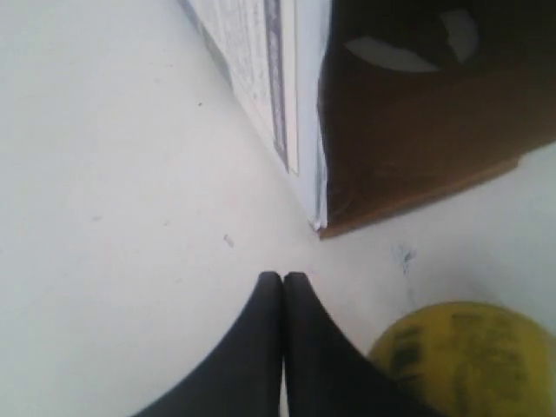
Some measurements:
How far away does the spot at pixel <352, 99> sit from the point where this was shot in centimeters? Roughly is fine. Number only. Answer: 22
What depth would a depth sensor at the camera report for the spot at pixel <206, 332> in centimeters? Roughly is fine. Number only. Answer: 15
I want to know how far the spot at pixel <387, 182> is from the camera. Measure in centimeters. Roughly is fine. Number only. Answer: 19
